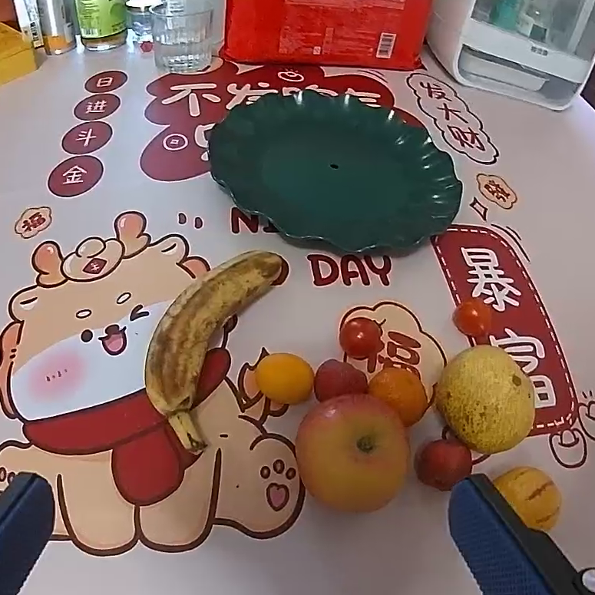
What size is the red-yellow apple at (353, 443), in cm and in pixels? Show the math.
Physical size ≈ 6.3 cm
Edge pixels: (353, 393), (353, 512)
Apparent size = 512 - 393 = 119 px
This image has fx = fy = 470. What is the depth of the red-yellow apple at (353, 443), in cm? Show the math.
Depth = focal length · physical size / apparent size = 470 · 6.3 / 119 = 24.9 cm
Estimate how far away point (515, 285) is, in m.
0.369
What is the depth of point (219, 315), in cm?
30.4
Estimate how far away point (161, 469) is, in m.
0.276
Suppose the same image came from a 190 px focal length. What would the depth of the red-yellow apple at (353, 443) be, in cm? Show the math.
Depth = focal length · physical size / apparent size = 190 · 6.3 / 119 = 10.1 cm
